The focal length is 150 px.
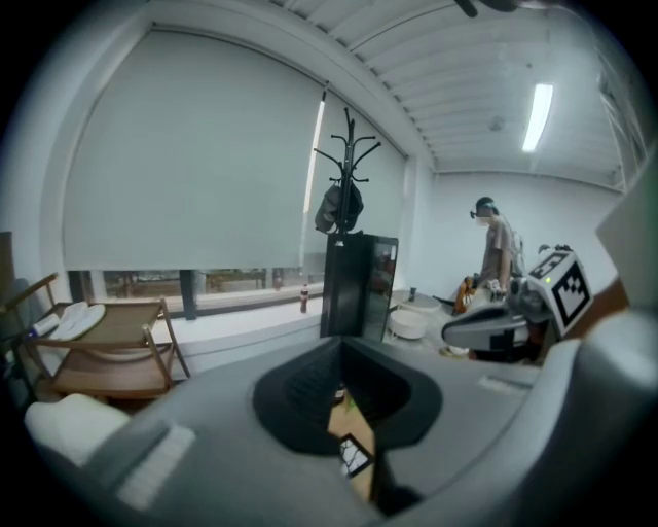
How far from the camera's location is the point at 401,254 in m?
2.233

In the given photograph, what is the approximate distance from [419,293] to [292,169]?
185.1 cm

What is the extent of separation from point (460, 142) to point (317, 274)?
285.9 centimetres

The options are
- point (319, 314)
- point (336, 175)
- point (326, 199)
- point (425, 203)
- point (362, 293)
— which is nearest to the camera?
point (326, 199)

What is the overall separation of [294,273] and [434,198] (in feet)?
9.638

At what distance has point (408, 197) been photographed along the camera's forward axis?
6.925ft

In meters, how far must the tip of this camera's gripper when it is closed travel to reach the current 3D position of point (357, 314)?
0.881

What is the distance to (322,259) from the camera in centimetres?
135.2

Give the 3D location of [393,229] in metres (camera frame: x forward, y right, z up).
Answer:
(2.075, 0.813, 0.427)

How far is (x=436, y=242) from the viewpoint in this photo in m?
2.640

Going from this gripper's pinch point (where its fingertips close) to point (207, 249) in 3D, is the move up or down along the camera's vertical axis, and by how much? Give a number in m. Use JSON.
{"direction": "up", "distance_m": 0.111}

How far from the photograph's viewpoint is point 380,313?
3.500 ft

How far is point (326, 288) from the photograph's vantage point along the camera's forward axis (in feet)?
3.400

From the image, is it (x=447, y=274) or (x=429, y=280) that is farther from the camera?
(x=429, y=280)

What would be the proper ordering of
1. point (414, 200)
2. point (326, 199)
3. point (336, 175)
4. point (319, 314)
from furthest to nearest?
point (414, 200) → point (336, 175) → point (319, 314) → point (326, 199)

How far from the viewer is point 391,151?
70.27 inches

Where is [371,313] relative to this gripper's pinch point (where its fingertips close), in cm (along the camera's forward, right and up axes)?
(85.8, 23.1, -30.0)

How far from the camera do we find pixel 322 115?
1049 mm

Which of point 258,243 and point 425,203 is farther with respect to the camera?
point 425,203

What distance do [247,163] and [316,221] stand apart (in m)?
0.589

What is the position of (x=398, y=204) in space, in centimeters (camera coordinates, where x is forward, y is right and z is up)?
(206.8, 90.7, 79.2)

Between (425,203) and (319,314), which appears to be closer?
(319,314)

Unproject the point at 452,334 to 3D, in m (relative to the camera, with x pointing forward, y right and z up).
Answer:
(0.153, 0.144, -0.092)

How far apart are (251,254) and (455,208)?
3.238m

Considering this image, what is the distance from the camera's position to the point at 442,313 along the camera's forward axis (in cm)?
213.2

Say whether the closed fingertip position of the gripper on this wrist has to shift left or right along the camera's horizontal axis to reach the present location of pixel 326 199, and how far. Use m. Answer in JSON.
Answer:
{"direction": "left", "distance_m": 0.055}

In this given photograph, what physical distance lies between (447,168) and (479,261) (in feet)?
5.893
